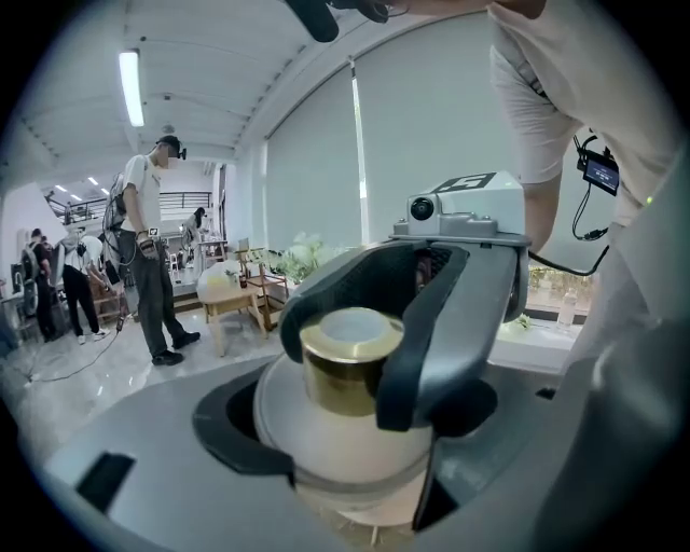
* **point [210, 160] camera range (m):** 2.21
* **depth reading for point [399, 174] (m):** 0.93
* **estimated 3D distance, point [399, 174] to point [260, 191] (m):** 2.12
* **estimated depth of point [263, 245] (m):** 2.32
